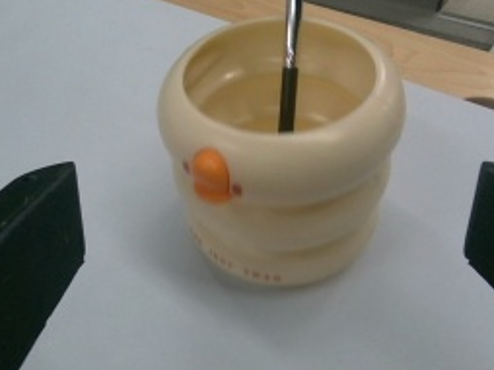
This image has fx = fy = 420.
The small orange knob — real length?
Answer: 1.9 centimetres
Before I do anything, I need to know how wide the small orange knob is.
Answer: 1.2 centimetres
